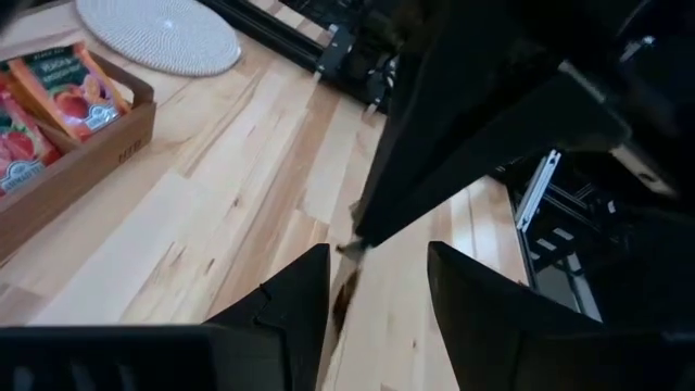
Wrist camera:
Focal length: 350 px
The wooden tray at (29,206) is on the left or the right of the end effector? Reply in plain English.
It's left for the wooden tray.
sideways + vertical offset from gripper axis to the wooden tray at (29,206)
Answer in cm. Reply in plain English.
The gripper should go 22.9 centimetres left and 3.1 centimetres down.
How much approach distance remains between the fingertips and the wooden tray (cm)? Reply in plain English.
Roughly 12.5 centimetres.
